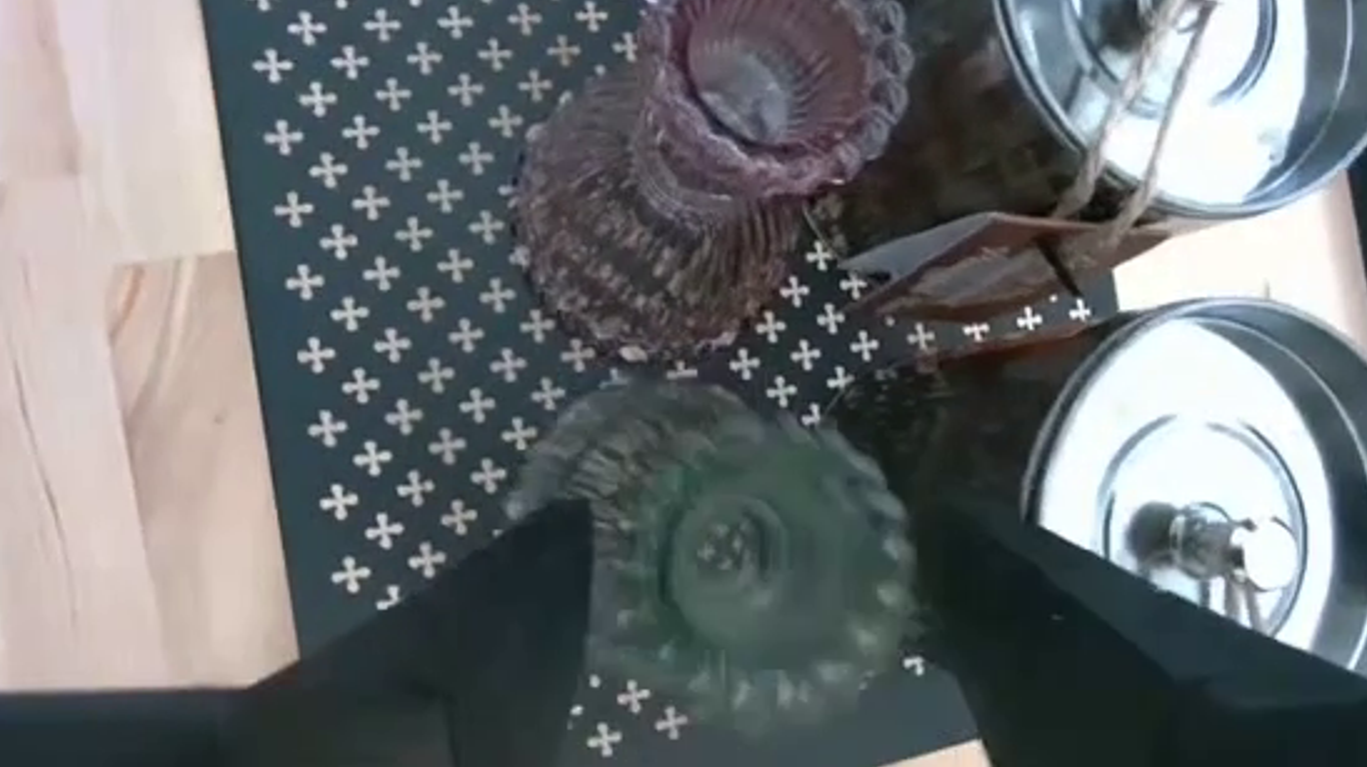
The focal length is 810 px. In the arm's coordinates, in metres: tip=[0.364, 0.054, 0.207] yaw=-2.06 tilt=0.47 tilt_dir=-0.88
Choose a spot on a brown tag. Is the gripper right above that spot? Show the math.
Brown tag: at (973, 268)
Going straight down, the gripper lands at: (611, 469)
Offset right in the image ≈ 0.042 m
Offset up in the image ≈ 0.040 m
Image right, in the arm's axes = (cos(yaw), sin(yaw)) = (cos(-2.06), sin(-2.06)) = (-0.470, -0.883)
Image up, in the arm's axes = (-sin(yaw), cos(yaw)) = (0.883, -0.470)
Move = offset right * image right + offset up * image up = 0.042 * (-0.470, -0.883) + 0.040 * (0.883, -0.470) = (0.016, -0.056) m
Target = tip + move = (0.364, 0.054) + (0.016, -0.056) = (0.380, -0.002) m
Distance to move = sqrt(0.016^2 + (-0.056)^2) = 0.058 m
Lined up (within 0.02 m)? 0.058 >= 0.02, so no
